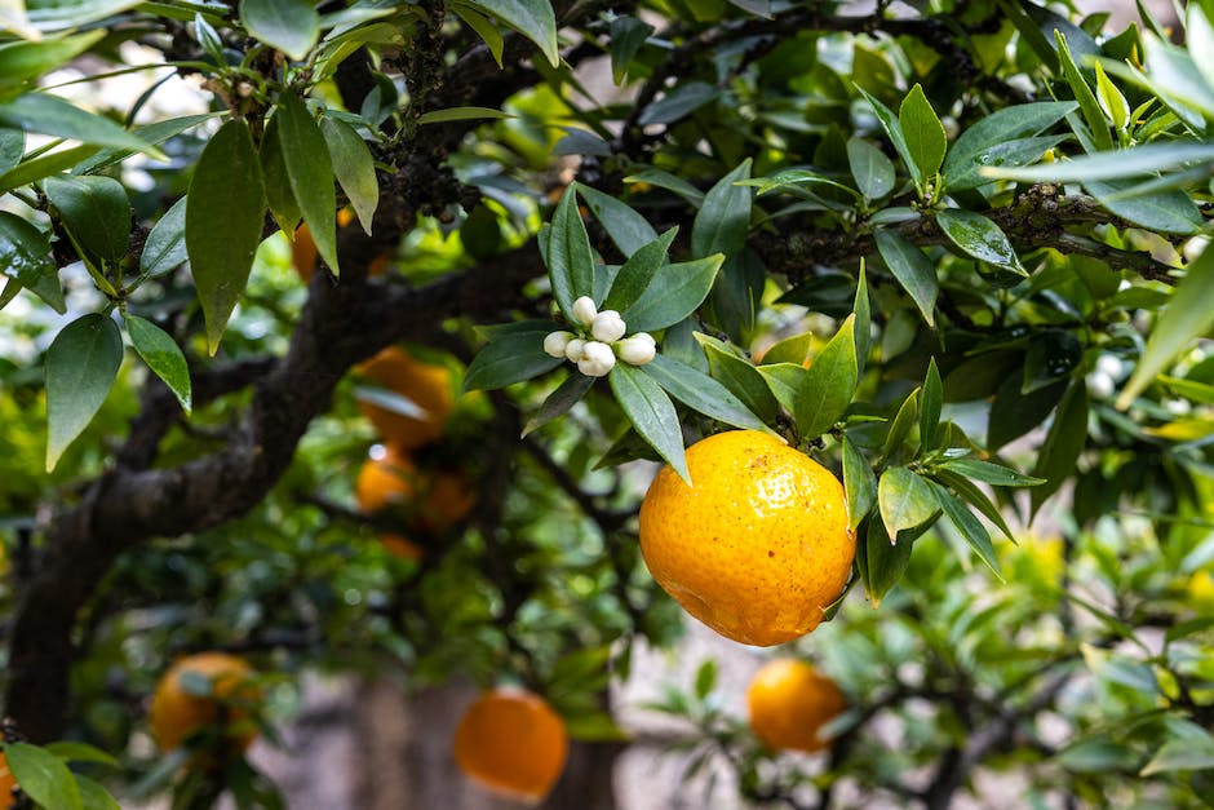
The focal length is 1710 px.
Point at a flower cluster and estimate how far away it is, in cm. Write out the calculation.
Position in the image: (599, 341)
Endpoints: (548, 335), (656, 349)
Span in pixels = √((656 - 548)² + (349 - 335)²) = 109 px
Real span ≈ 3.3 cm
Depth = focal length × real span / span in pixels = 1710 × 3.3 / 109 = 51.8 cm
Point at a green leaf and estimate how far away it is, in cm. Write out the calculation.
Position in the image: (225, 222)
Endpoints: (212, 354), (233, 122)
Span in pixels = √((233 - 212)² + (354 - 122)²) = 233 px
Real span ≈ 6.7 cm
Depth = focal length × real span / span in pixels = 1710 × 6.7 / 233 = 49.2 cm
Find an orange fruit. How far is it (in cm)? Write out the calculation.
Position in the image: (749, 536)
Endpoints: (667, 467), (827, 606)
Span in pixels = √((827 - 667)² + (606 - 467)²) = 212 px
Real span ≈ 6.4 cm
Depth = focal length × real span / span in pixels = 1710 × 6.4 / 212 = 51.6 cm
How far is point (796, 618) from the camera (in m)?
0.52
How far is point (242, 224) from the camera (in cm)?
48.7
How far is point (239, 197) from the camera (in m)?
0.49
